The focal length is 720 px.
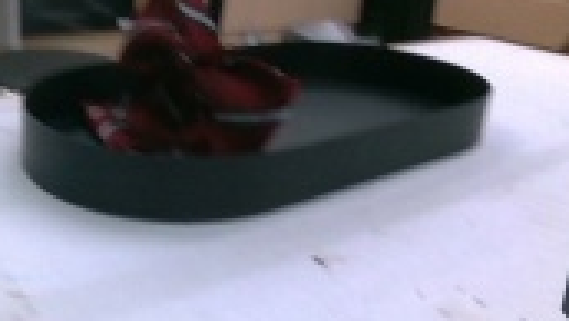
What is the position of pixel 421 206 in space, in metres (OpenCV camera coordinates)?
(0.062, 0.021, 0.348)

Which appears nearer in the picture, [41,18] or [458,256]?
[458,256]

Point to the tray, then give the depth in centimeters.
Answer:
[342, 140], 33.8 centimeters

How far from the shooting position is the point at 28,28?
272.8 cm

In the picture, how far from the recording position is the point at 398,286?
27.5cm

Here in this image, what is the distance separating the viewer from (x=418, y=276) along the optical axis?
28.4 centimetres

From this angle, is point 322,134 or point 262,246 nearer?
point 262,246

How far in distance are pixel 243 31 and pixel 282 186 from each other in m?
2.909

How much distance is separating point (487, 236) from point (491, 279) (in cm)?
3.9

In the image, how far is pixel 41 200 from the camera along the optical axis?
30.4 cm

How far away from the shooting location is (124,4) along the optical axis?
2935 mm

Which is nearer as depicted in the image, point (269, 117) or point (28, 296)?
point (28, 296)

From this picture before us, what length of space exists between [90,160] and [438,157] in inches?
7.74

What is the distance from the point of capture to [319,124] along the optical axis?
1.488 ft

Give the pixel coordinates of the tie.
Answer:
[186, 64]

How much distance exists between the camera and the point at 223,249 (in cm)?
28.5

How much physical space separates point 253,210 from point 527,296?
111 mm

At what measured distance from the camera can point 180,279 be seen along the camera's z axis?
26.0cm

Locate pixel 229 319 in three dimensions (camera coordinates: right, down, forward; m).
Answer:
(-0.019, 0.053, 0.240)
